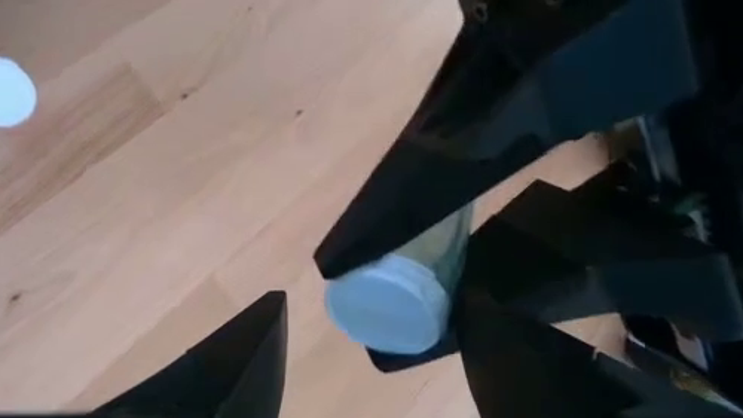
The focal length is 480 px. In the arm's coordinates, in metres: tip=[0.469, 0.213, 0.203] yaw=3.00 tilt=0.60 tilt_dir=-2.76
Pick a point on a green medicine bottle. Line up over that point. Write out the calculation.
Green medicine bottle: at (406, 289)
Where the gripper would land: (372, 321)
Error right in the picture ≈ 0.002 m
Error up in the picture ≈ 0.008 m
Picture right, in the arm's axes = (cos(yaw), sin(yaw)) = (cos(3.00), sin(3.00)) = (-0.990, 0.141)
Picture up, in the arm's axes = (-sin(yaw), cos(yaw)) = (-0.141, -0.990)
Move = error right × picture right + error up × picture up = 0.002 × (-0.990, 0.141) + 0.008 × (-0.141, -0.990) = (-0.003, -0.008) m
Goal = tip + move = (0.469, 0.213) + (-0.003, -0.008) = (0.466, 0.205) m
Distance to move = √((-0.003)² + (-0.008)²) = 0.009 m
Lined up to begin with (within 0.02 m)? 0.009 < 0.02, so yes
